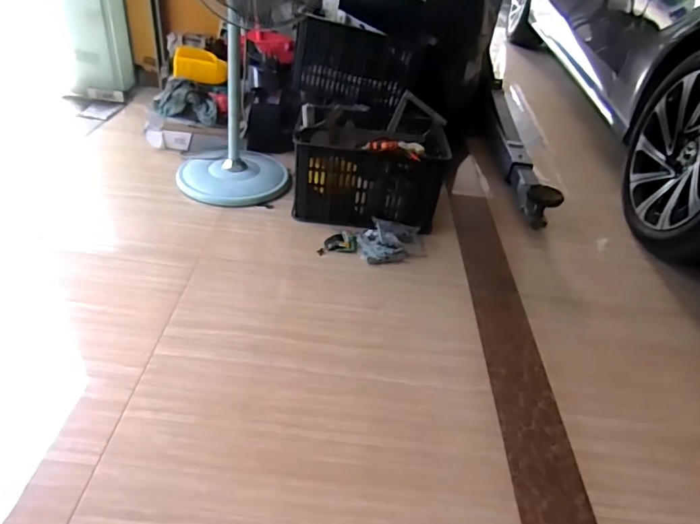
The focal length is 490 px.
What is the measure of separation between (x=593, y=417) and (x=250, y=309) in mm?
913

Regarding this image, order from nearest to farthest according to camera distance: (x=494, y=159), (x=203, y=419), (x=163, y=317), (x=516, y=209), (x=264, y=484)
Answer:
(x=264, y=484)
(x=203, y=419)
(x=163, y=317)
(x=516, y=209)
(x=494, y=159)

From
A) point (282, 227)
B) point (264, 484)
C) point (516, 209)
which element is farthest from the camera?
point (516, 209)

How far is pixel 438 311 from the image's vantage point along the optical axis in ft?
4.576

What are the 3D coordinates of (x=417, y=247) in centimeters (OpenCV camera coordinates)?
(22.4, -4.8, 162.3)

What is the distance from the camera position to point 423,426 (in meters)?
1.040

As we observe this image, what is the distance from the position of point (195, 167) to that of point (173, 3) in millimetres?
1029

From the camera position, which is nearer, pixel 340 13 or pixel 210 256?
pixel 210 256

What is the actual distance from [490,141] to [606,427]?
56.22 inches

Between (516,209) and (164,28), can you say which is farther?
(164,28)

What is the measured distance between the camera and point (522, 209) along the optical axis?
6.017 ft

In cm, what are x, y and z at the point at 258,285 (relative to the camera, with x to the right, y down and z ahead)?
(-26.3, 6.7, 141.1)

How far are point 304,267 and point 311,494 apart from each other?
0.702 metres

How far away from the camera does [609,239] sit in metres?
2.091

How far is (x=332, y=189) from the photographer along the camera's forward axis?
64.24 inches

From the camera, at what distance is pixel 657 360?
4.170 ft

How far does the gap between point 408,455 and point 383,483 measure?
78mm

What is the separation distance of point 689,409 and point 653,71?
1.290m

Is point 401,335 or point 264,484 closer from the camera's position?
point 264,484

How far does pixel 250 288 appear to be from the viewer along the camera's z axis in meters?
1.395

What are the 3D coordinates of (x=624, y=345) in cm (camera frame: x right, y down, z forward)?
(73.6, 22.3, 131.4)

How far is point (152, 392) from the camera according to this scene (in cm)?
107.5

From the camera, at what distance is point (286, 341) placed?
1233mm
